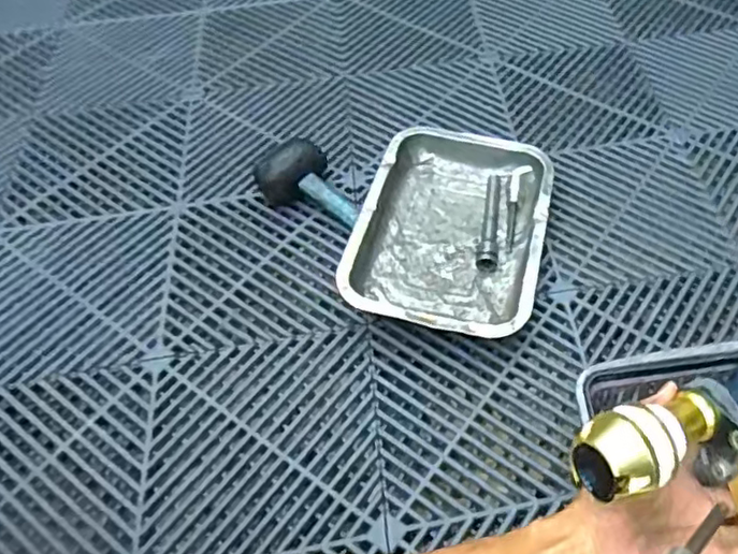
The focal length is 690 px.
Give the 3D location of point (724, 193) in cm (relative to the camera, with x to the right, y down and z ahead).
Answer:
(40.6, -9.4, 72.8)

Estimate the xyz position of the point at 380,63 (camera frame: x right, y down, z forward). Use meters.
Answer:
(0.017, -0.289, 0.923)

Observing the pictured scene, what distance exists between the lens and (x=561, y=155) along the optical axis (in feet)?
2.593

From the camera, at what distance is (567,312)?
26.17 inches

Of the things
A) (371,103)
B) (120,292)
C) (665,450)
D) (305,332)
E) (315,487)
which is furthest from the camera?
(371,103)

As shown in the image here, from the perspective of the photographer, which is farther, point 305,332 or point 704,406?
point 305,332

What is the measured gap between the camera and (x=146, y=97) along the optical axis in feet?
3.057

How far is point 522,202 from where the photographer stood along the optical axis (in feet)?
2.444

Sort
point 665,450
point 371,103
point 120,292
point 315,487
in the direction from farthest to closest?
point 371,103
point 120,292
point 315,487
point 665,450

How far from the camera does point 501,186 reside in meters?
0.754

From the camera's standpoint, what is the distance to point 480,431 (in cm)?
61.7

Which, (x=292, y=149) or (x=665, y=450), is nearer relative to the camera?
(x=665, y=450)

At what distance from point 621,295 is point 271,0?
70.1cm

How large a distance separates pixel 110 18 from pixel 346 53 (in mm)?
378

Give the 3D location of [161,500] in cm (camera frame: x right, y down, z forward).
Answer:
(-16.8, 18.5, 63.0)

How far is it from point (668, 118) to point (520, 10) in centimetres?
30.8

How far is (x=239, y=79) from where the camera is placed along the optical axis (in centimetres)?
95.1

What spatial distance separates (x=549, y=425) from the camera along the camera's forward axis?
609 millimetres

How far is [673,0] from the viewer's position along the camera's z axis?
94.7 centimetres

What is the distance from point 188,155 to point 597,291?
20.36 inches

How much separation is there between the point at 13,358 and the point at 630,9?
0.886 metres

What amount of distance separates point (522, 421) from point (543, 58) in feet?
1.716

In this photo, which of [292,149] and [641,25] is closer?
[292,149]
